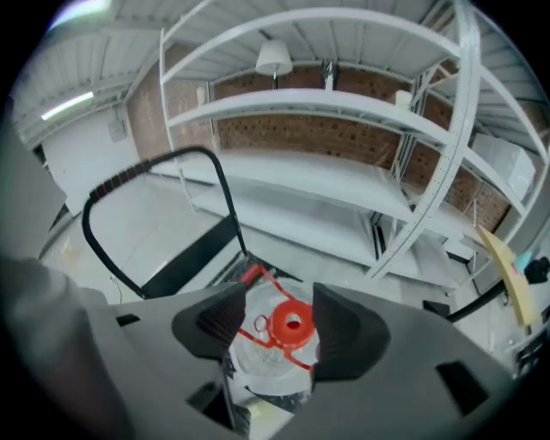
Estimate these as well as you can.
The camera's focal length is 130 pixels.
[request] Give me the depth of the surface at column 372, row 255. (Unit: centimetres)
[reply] roughly 83.8 cm
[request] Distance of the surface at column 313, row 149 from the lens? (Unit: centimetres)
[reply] roughly 115.5 cm
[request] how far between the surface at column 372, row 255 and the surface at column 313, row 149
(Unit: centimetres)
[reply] roughly 107.9 cm
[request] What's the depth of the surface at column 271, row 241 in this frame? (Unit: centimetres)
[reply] roughly 120.3 cm
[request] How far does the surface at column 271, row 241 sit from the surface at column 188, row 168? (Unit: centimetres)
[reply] roughly 107.7 cm
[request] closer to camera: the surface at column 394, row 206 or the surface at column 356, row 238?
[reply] the surface at column 394, row 206
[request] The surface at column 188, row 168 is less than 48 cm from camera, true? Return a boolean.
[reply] false
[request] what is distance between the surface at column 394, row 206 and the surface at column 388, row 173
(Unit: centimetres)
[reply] roughly 54.2 cm
